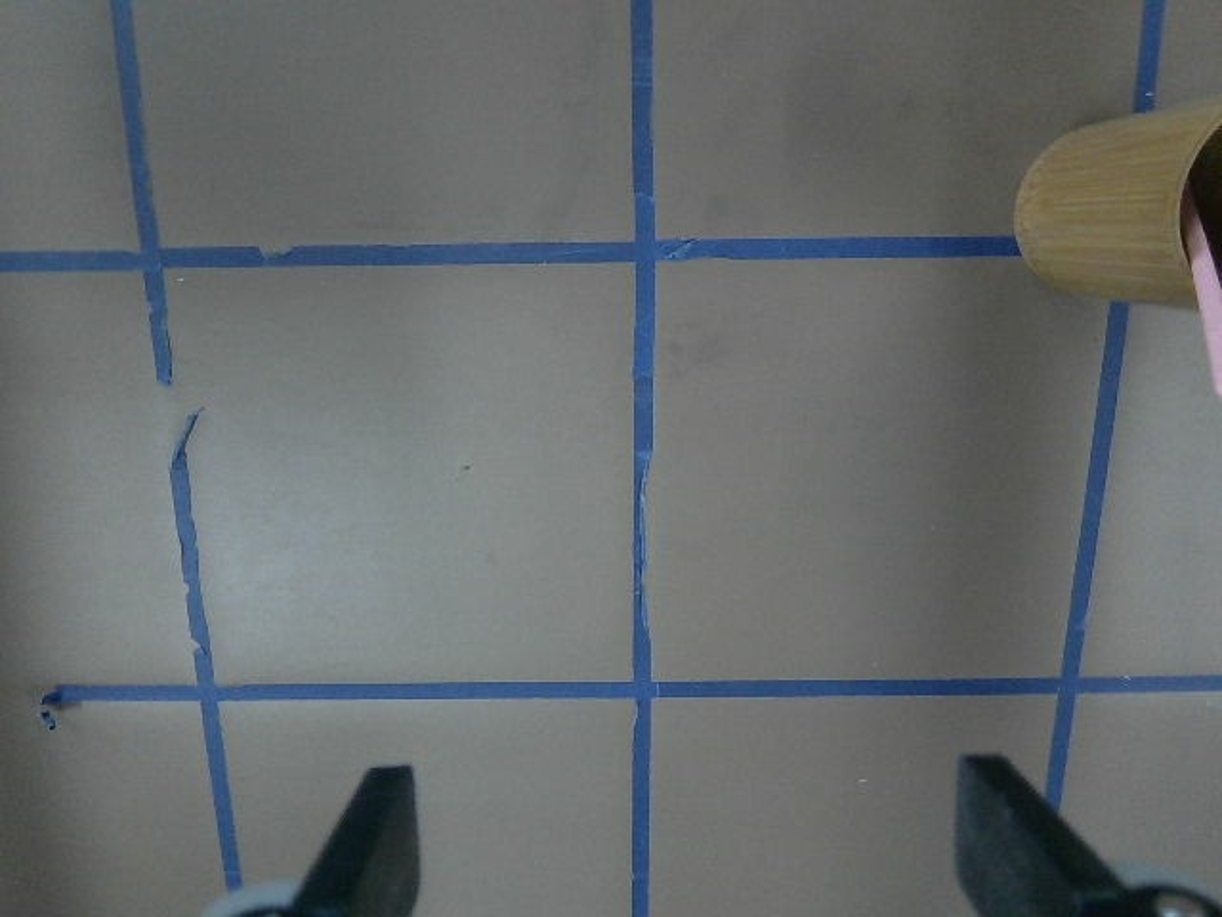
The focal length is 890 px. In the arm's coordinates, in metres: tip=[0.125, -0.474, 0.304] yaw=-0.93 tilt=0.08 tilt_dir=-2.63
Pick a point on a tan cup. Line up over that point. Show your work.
Tan cup: at (1096, 211)
Going straight down, the gripper lands at: (644, 459)
Error right in the picture ≈ 0.184 m
Error up in the picture ≈ 0.113 m
Picture right, in the arm's axes = (cos(yaw), sin(yaw)) = (cos(-0.93), sin(-0.93)) = (0.598, -0.802)
Picture up, in the arm's axes = (-sin(yaw), cos(yaw)) = (0.802, 0.598)
Move = error right × picture right + error up × picture up = 0.184 × (0.598, -0.802) + 0.113 × (0.802, 0.598) = (0.201, -0.080) m
Target = tip + move = (0.125, -0.474) + (0.201, -0.080) = (0.326, -0.554) m
Length of the move = √(0.201² + (-0.080)²) = 0.216 m
Lined up already (within 0.02 m)? 0.216 ≥ 0.02, so no
